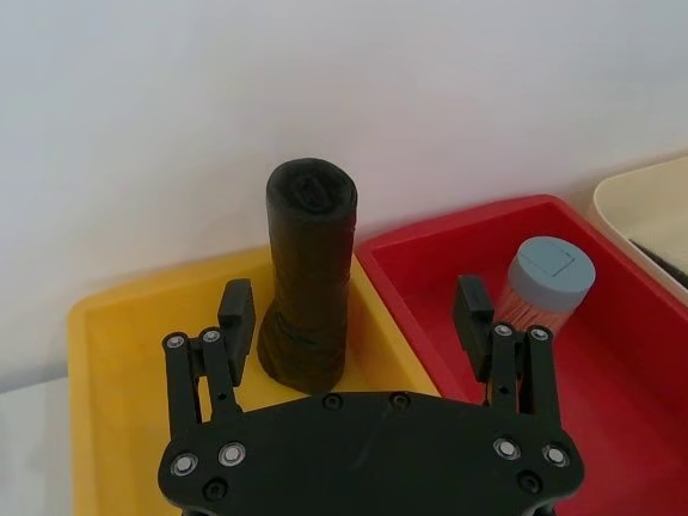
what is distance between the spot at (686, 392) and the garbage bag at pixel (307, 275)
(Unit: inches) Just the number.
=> 10.6
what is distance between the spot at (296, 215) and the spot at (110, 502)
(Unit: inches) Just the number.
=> 6.6
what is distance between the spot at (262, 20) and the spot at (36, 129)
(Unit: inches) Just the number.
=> 4.8
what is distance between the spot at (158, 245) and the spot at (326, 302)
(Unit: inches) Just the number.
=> 4.8
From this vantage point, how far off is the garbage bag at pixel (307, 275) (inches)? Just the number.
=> 9.1
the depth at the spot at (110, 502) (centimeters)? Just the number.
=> 22.7
